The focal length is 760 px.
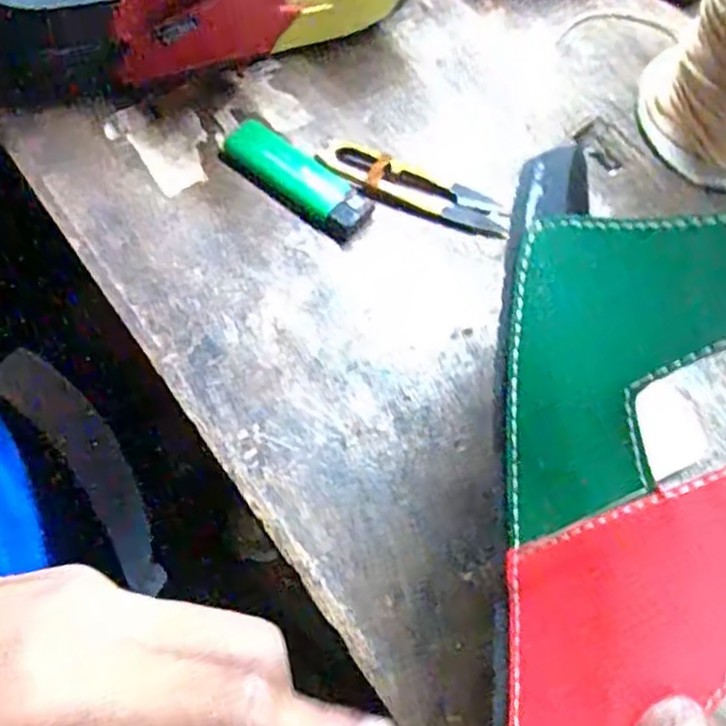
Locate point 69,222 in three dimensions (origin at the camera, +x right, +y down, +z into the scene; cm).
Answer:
(-14.1, -6.7, 36.4)

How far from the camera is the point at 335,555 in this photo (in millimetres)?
302

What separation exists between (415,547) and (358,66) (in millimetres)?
259

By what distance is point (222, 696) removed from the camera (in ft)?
0.595

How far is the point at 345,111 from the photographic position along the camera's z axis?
399 millimetres

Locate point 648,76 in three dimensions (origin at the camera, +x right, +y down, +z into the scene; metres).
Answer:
(0.153, -0.154, 0.408)

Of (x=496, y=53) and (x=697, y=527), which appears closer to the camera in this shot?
(x=697, y=527)

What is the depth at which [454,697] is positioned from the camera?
0.284 meters

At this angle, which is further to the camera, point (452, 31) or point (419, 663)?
point (452, 31)

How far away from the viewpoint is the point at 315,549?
0.302 metres

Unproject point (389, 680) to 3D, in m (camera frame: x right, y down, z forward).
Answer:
(0.010, 0.119, 0.285)

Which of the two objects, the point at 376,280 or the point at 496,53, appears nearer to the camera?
the point at 376,280

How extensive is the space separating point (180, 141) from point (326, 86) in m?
0.084

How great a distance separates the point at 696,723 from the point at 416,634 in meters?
0.118

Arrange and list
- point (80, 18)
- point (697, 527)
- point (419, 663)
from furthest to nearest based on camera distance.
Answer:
point (80, 18), point (419, 663), point (697, 527)

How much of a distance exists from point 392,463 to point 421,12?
0.269m

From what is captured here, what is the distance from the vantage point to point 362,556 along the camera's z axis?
11.93 inches

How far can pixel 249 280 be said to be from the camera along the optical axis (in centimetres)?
35.4

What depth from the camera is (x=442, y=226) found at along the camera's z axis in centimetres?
37.2

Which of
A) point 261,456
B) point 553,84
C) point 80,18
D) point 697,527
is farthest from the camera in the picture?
point 553,84

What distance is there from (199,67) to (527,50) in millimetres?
179

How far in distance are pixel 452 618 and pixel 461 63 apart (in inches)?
11.42

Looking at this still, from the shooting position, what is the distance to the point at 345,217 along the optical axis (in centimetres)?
35.9
